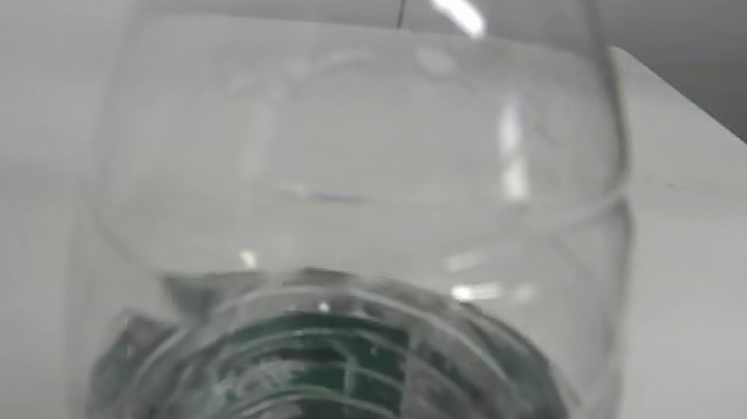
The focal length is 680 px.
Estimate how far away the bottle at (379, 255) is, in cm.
30.8
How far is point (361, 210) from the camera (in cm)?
34.5
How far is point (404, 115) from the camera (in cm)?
46.5
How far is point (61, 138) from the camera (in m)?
0.38
